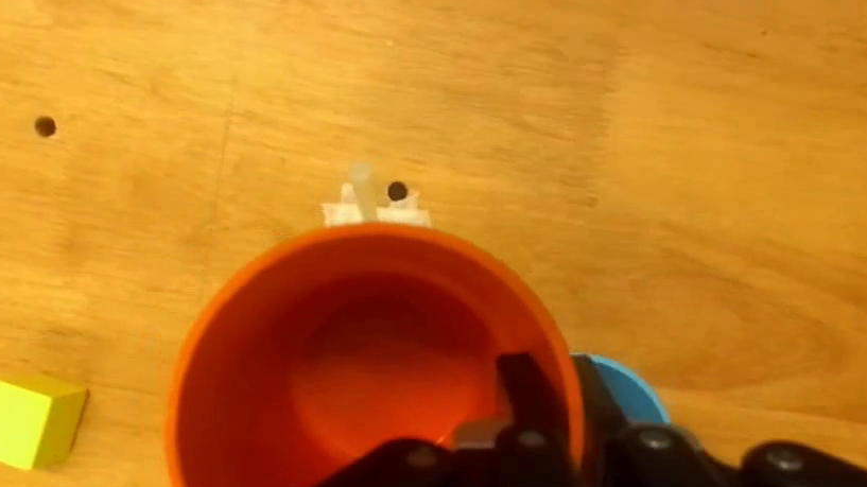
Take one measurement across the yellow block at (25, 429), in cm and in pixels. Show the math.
Actual span ≈ 4.0 cm
Opposite edges: (15, 466), (41, 376)
Span in pixels = √((41 − 15)² + (466 − 376)²) = 94 px
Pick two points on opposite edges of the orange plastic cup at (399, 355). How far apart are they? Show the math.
Actual span ≈ 7.9 cm
Opposite edges: (170, 414), (550, 317)
Span in pixels = √((550 − 170)² + (414 − 317)²) = 392 px
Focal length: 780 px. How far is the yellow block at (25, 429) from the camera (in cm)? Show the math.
Depth = focal length × actual span ÷ span in pixels = 780 × 4.0 ÷ 94 = 33.2 cm
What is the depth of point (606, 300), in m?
0.357
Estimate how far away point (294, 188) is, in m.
0.351
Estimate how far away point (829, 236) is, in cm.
35.2
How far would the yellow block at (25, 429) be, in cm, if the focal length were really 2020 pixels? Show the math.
Depth = focal length × actual span ÷ span in pixels = 2020 × 4.0 ÷ 94 = 86.0 cm
